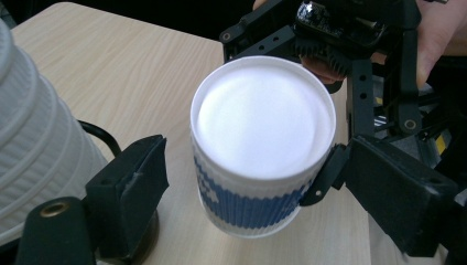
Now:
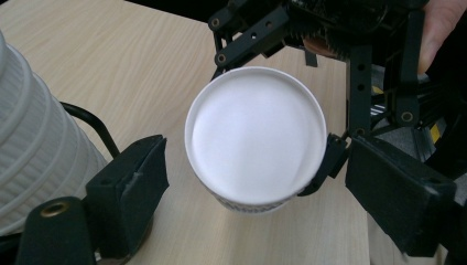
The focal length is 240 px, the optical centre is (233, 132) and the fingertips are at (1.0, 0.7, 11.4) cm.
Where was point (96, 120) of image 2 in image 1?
[108, 136]
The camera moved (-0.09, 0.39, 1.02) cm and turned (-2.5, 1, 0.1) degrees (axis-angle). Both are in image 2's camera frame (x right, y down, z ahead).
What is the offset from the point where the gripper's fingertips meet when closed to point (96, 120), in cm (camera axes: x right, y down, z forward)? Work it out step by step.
Match in image 1: (108, 136)
Lens distortion: small
Corrected for the turn = (108, 136) rotated by (2.5, -1, -0.1) degrees = (103, 126)
Shift in x = 103 − 96 = 7 px, too small to triangulate
Depth ≈ 15.5 cm
Right of the camera ≈ -9.0 cm
Down from the camera ≈ -0.8 cm
Offset = (right, down, depth) − fingertips = (-9.0, -0.8, 15.5) − (1.0, 0.7, 11.4) = (-10.0, -1.5, 4.1) cm
Would closing now pinch that exact spot? no
